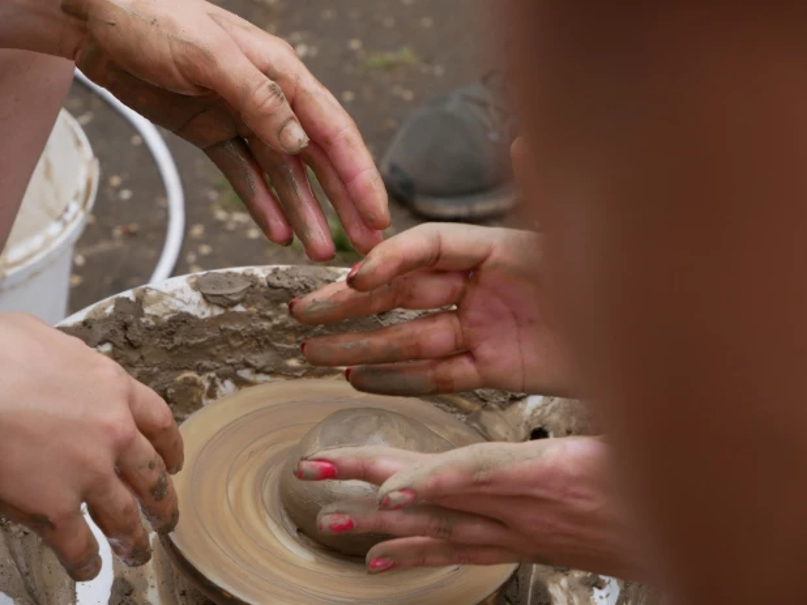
What depth would a depth sensor at the camera report for the spot at pixel [337, 145]?
I'd say 0.798 m.
Work out how far the wet clay lump near [349, 490] is from the shoe near [456, 154].
Just about 0.614 m.
From the spot at pixel [798, 139], how far is the spot at pixel [90, 367]?
They're about 0.348 m apart.
